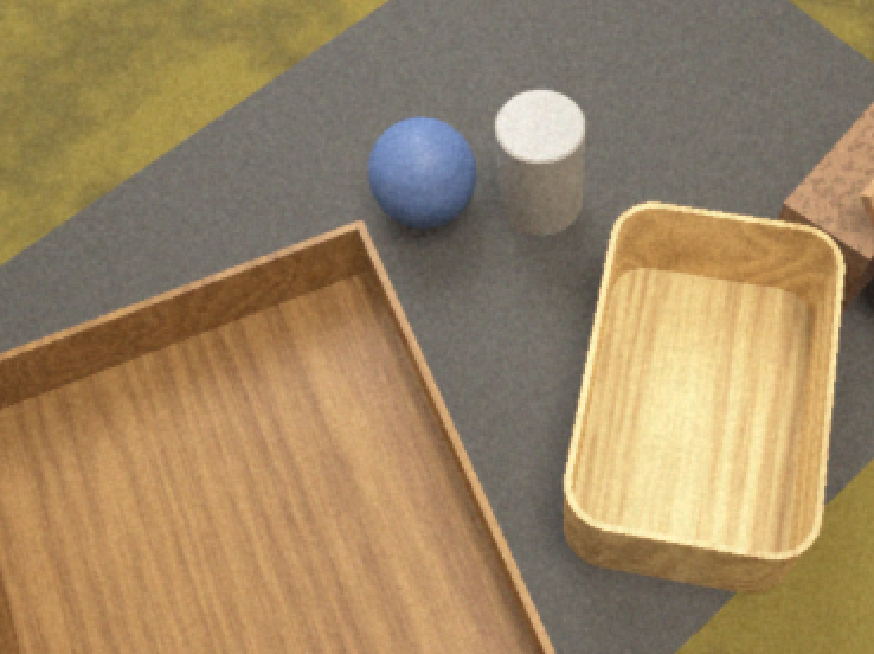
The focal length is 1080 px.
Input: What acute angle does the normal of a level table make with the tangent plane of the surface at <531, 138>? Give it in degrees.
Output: 90 degrees
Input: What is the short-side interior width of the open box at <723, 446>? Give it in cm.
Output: 7.9 centimeters
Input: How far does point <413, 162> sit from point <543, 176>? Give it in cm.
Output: 4.9 centimeters
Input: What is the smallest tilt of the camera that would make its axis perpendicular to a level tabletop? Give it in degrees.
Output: 28 degrees
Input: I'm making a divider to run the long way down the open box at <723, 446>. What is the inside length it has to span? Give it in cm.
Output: 12.1 centimeters
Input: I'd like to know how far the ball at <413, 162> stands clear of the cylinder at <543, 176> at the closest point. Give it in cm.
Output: 0.9 centimeters
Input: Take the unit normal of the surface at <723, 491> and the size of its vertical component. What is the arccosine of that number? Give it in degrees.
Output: 0 degrees
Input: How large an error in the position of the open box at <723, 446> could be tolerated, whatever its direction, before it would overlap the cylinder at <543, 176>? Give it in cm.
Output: 3.0 centimeters
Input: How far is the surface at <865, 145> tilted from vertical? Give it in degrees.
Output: 90 degrees
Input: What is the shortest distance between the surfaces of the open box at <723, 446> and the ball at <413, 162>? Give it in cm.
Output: 6.2 centimeters
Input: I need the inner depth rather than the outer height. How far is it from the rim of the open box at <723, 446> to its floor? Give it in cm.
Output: 4.2 centimeters
